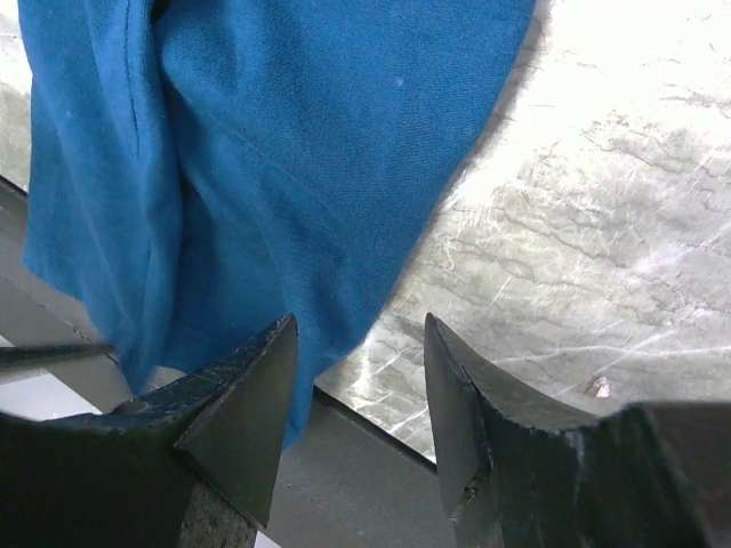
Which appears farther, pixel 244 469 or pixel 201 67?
pixel 201 67

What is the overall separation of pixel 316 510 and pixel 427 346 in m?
0.15

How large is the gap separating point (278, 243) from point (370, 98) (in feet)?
0.21

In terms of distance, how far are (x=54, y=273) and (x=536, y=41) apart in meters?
0.26

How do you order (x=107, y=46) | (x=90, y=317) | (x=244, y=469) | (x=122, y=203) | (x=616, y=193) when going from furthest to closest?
1. (x=90, y=317)
2. (x=122, y=203)
3. (x=107, y=46)
4. (x=616, y=193)
5. (x=244, y=469)

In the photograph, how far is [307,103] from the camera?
145mm

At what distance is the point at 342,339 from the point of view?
7.11 inches

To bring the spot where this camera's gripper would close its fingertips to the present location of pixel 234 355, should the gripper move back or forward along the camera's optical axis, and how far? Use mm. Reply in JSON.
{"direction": "back", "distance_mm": 43}

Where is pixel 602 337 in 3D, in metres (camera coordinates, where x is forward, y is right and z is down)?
(0.146, 0.075, 0.022)

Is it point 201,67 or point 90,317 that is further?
point 90,317

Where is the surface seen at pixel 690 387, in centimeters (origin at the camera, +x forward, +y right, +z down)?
(14.0, 10.0, 3.7)

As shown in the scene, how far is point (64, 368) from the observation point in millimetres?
286

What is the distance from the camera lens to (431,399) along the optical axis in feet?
0.42

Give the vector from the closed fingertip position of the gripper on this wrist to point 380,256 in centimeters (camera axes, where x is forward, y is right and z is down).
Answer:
(1.4, 0.8, -2.4)

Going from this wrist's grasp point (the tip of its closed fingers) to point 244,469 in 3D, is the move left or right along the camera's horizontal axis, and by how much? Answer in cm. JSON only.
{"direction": "left", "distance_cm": 2.1}

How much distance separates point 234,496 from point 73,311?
0.763ft

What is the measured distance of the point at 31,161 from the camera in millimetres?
227

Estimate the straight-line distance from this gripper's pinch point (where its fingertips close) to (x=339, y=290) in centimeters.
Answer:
2.8

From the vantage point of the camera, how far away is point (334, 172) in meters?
0.15

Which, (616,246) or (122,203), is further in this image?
(122,203)

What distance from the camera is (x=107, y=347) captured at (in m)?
0.22

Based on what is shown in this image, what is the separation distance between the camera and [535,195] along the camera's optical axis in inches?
5.51

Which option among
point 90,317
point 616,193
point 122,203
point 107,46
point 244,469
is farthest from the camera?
point 90,317

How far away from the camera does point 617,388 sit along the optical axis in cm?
15.0

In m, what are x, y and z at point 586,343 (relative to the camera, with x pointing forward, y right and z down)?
(0.149, 0.071, 0.024)

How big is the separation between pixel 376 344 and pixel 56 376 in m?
0.24

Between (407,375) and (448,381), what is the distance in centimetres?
8.9
